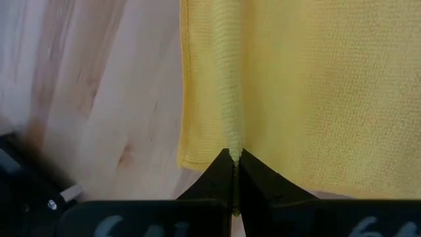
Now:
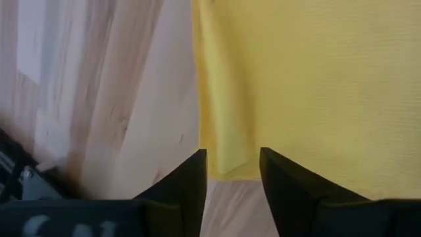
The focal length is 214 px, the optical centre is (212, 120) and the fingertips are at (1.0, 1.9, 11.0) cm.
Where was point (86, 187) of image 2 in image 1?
[48, 157]
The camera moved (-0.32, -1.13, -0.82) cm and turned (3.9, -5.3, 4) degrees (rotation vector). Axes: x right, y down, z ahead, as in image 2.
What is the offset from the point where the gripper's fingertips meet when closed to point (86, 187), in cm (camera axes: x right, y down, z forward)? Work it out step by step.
Match in image 1: (48, 157)
Lens distortion: small
Corrected for the turn = (48, 157) rotated by (-3.9, 5.3, -4) degrees = (78, 180)
Shift in x = 78 - 86 = -8 px, too small to triangulate
Estimated depth ≈ 23.7 cm
Right of the camera = (x - centre x) · depth / focal length = (86 - 212) · 23.7 / 214 = -14.0 cm
Down from the camera = (y - centre y) · depth / focal length = (187 - 120) · 23.7 / 214 = 7.4 cm
From the fingertips = (right, down, depth) - fingertips = (-14.0, 7.4, 23.7) - (1.0, 1.9, 11.0) = (-15.0, 5.5, 12.7) cm
Between the fingers? no
